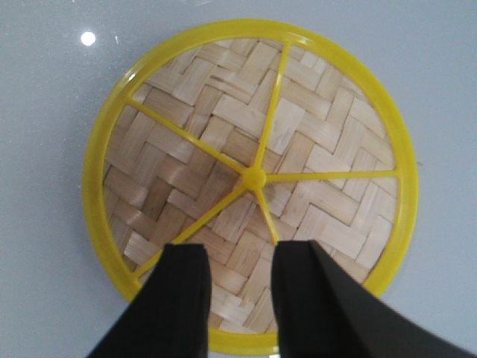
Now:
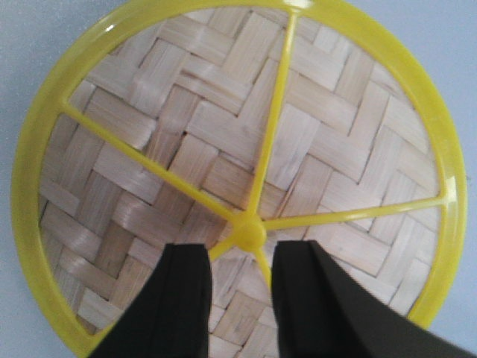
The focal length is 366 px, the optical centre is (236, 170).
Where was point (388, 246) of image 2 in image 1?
[357, 203]
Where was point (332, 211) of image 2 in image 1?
[314, 171]
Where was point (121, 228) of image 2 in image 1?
[163, 182]
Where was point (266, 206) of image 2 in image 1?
[267, 166]
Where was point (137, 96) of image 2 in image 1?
[179, 92]
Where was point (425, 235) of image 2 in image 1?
[386, 198]
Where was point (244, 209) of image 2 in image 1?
[251, 167]
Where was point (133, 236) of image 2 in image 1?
[172, 187]
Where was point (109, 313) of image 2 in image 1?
[148, 251]
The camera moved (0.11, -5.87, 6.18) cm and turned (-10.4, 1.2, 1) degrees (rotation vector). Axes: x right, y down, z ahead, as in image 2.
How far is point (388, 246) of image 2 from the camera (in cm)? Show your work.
In image 1: (357, 203)
Lens distortion: small
Without the rotation = (357, 203) rotated by (10.4, -1.2, -1) degrees = (349, 134)
Disparity in y = 134 - 246 = -112 px
Pixels from centre = 134 - 170 = -36 px
Depth = (focal length * move down - pixels from centre * move ahead) / disparity = (366 * (-5.87) - (-36) * 6.18) / (-112) = (-2148.42 - (-222.48)) / (-112) = -1925.94 / (-112) = 17.2 cm
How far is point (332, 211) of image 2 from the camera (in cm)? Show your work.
In image 1: (314, 171)
Lens distortion: small
Without the rotation = (314, 171) rotated by (10.4, -1.2, -1) degrees = (307, 103)
Disparity in y = 103 - 211 = -108 px
Pixels from centre = 103 - 170 = -67 px
Depth = (focal length * move down - pixels from centre * move ahead) / disparity = (366 * (-5.87) - (-67) * 6.18) / (-108) = (-2148.42 - (-414.06)) / (-108) = -1734.36 / (-108) = 16.1 cm
